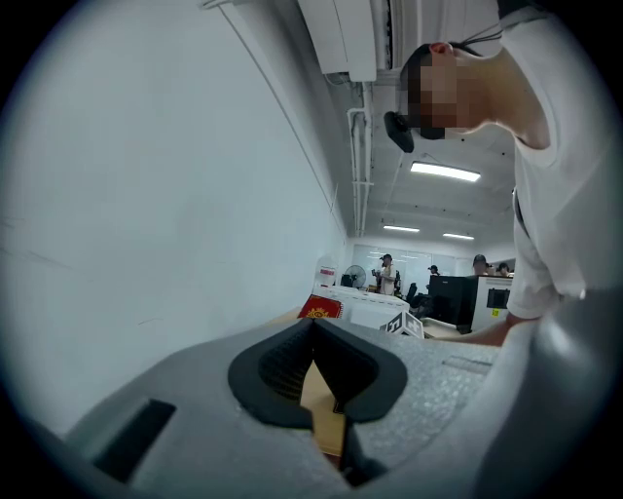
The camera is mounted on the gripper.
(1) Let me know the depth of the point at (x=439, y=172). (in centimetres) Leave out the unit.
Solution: 173
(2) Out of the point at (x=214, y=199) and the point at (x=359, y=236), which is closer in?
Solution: point at (x=214, y=199)
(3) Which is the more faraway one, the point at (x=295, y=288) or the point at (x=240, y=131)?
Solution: point at (x=295, y=288)
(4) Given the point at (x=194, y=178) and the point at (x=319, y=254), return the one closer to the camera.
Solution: point at (x=194, y=178)
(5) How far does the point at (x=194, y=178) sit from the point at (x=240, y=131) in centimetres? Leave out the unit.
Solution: 35
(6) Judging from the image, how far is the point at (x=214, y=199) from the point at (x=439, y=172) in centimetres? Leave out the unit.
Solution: 288
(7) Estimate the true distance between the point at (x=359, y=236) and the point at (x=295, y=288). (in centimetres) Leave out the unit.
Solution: 456
